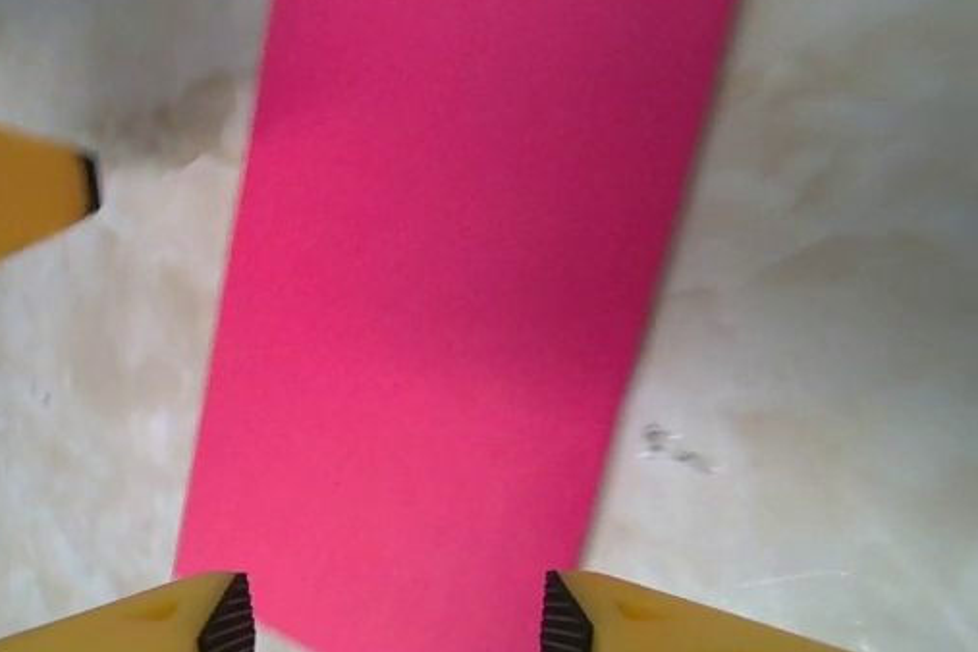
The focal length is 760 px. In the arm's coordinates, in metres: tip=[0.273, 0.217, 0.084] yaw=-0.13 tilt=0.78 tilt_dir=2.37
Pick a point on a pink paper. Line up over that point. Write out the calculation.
Pink paper: pixel (498, 27)
Where the gripper would land: (628, 491)
Gap right in the image ≈ -0.027 m
Gap up in the image ≈ 0.097 m
Image right, in the arm's axes = (cos(yaw), sin(yaw)) = (cos(-0.13), sin(-0.13)) = (0.992, -0.130)
Image up, in the arm's axes = (-sin(yaw), cos(yaw)) = (0.130, 0.992)
Move = gap right × image right + gap up × image up = -0.027 × (0.992, -0.130) + 0.097 × (0.130, 0.992) = (-0.014, 0.100) m
New position = tip + move = (0.273, 0.217) + (-0.014, 0.100) = (0.259, 0.317) m
Length of the move = √((-0.014)² + 0.100²) = 0.101 m
Already lined up (within 0.02 m)? 0.101 ≥ 0.02, so no
